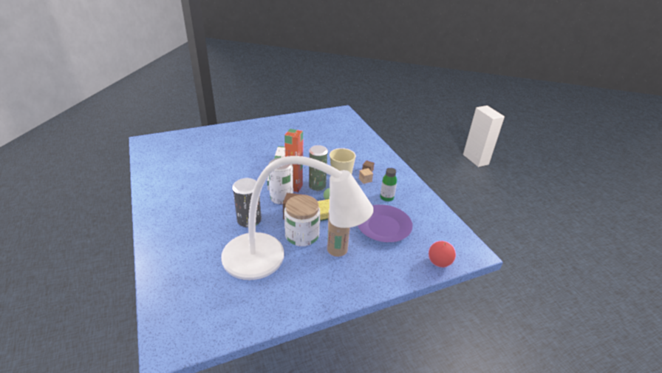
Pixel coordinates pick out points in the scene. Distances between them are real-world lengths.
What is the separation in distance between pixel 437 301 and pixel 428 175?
0.96 m

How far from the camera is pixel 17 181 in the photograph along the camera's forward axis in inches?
89.61

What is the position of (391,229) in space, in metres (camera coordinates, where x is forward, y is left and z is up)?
(1.101, -0.163, -0.115)

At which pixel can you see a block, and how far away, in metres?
[366, 176], 1.253 metres

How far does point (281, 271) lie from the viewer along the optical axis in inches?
38.25

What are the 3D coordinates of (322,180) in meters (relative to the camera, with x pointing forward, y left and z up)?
(1.204, 0.025, 0.019)

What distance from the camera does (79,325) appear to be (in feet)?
5.17

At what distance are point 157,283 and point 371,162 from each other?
717 mm

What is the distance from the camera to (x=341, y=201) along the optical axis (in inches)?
30.47

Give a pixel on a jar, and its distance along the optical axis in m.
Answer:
(302, 220), 0.986 m

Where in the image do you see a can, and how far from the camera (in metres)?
(281, 183), 1.121 metres

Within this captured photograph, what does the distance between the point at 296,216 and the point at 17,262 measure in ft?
5.18

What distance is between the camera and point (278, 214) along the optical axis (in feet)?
3.73

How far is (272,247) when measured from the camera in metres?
1.01

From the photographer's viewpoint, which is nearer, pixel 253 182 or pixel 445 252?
pixel 445 252

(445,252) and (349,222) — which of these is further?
(445,252)

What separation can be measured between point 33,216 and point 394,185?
190.8 cm

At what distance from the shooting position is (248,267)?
0.95m

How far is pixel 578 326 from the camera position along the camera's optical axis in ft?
5.48

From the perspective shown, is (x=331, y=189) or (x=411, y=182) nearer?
(x=331, y=189)
